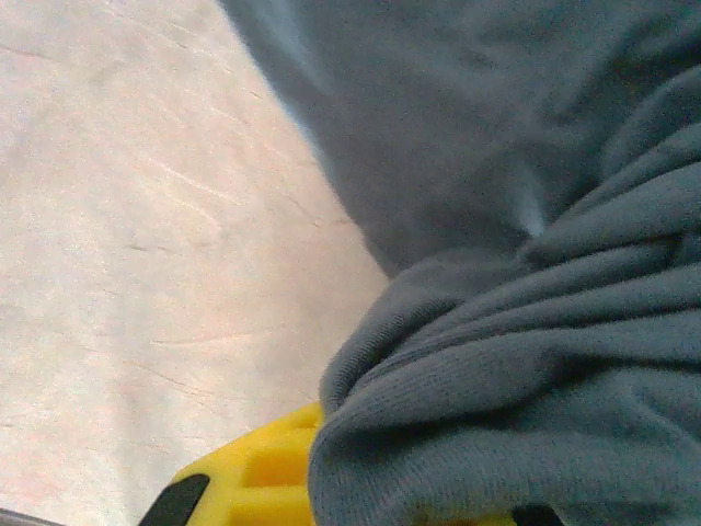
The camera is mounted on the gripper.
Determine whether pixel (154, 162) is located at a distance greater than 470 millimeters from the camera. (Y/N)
N

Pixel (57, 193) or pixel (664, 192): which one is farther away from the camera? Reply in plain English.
Ranking pixel (57, 193) and pixel (664, 192) by depth, the farther comes out as pixel (57, 193).

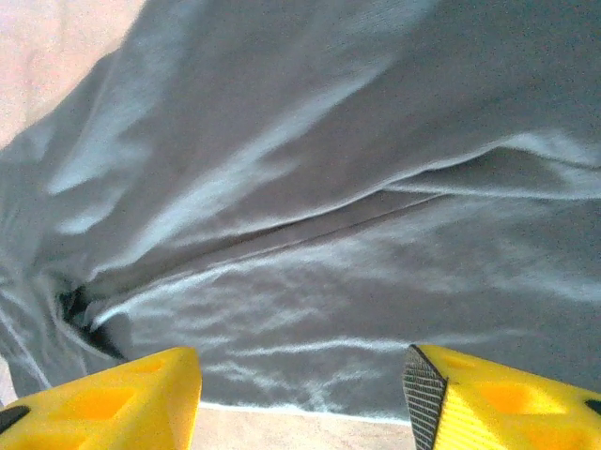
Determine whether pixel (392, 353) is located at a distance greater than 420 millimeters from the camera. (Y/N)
N

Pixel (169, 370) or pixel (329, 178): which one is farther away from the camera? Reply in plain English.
Ranking pixel (169, 370) and pixel (329, 178) by depth, the farther comes out as pixel (329, 178).

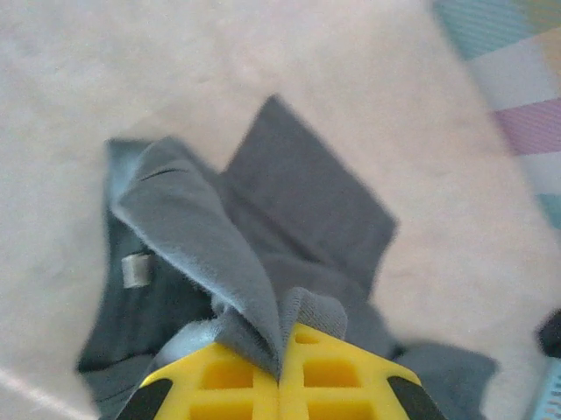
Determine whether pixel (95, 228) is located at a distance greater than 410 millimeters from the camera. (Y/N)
N

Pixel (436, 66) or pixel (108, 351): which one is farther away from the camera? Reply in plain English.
Ranking pixel (436, 66) and pixel (108, 351) by depth, the farther comes out as pixel (436, 66).

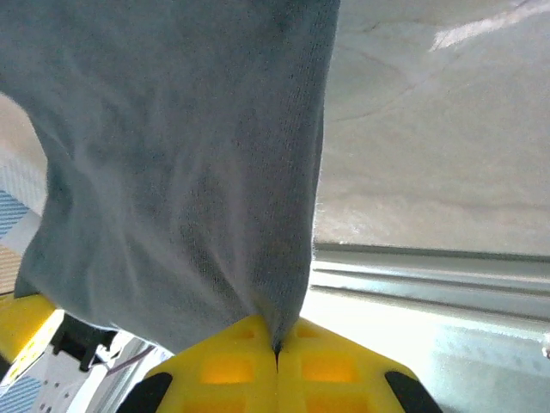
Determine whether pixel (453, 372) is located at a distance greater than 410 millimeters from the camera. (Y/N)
N

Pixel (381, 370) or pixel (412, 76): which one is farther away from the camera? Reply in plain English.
Ranking pixel (381, 370) and pixel (412, 76) by depth, the farther comes out as pixel (412, 76).

